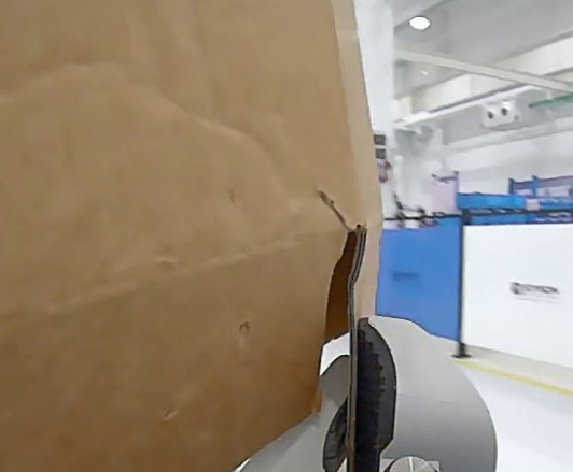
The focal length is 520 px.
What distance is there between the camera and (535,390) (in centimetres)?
282.5

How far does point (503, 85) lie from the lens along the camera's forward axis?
5.826 metres

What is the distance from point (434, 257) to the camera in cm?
383.0

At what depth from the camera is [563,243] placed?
116.69 inches

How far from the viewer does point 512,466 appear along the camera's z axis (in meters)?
1.951

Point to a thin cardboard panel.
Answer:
(35,174)

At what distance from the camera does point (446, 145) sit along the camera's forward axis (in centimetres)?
594.3

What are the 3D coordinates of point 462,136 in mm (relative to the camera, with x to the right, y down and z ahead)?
(1848, -1099, 5941)

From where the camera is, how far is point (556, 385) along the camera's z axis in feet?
9.552

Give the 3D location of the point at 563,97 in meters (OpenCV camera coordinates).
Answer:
(2.936, -1.539, 5.728)

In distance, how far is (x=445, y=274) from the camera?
373.5 centimetres
